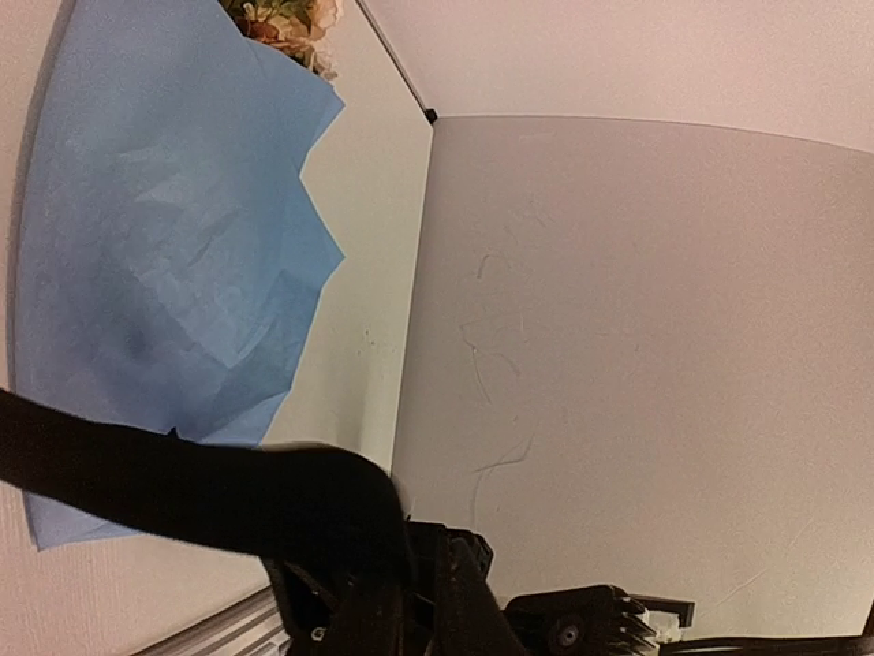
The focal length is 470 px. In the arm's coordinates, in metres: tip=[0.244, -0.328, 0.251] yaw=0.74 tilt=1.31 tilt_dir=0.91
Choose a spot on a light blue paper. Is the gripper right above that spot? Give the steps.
Light blue paper: at (178, 252)
Spot straight below the gripper: left of the image
Error right in the image ≈ 0.130 m
Error up in the image ≈ 0.046 m
Image right, in the arm's axes = (cos(yaw), sin(yaw)) = (cos(0.74), sin(0.74)) = (0.738, 0.674)
Image up, in the arm's axes = (-sin(yaw), cos(yaw)) = (-0.674, 0.738)
Move = error right · image right + error up · image up = 0.130 · (0.738, 0.674) + 0.046 · (-0.674, 0.738) = (0.065, 0.122) m
Goal = tip + move = (0.244, -0.328) + (0.065, 0.122) = (0.309, -0.206) m
Length of the move = √(0.065² + 0.122²) = 0.138 m
Lined up (within 0.02 m)? 0.138 ≥ 0.02, so no
